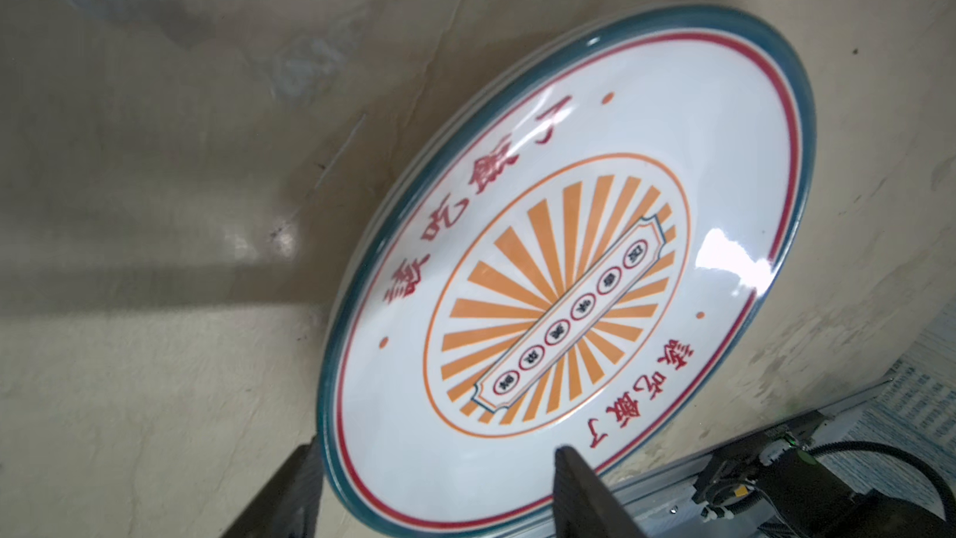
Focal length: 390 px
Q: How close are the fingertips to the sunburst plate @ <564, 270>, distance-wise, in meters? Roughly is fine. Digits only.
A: 0.08
